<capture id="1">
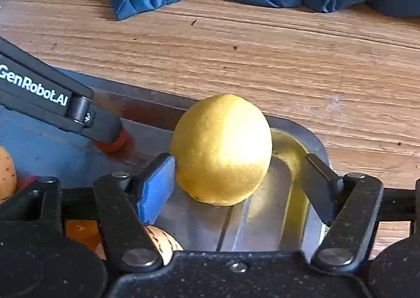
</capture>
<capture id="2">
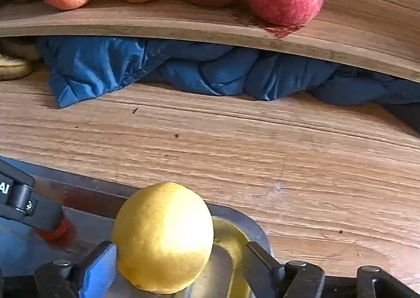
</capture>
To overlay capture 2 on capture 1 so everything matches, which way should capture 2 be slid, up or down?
up
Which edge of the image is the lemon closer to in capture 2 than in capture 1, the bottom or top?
bottom
